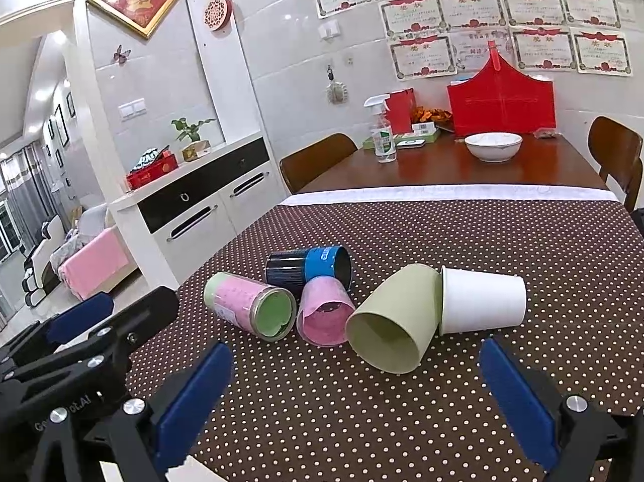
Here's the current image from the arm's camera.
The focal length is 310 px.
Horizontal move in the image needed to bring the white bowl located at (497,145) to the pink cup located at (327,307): left.
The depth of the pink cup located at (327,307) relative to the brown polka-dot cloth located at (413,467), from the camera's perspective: farther.
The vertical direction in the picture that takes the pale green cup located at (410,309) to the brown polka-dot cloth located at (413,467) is down.
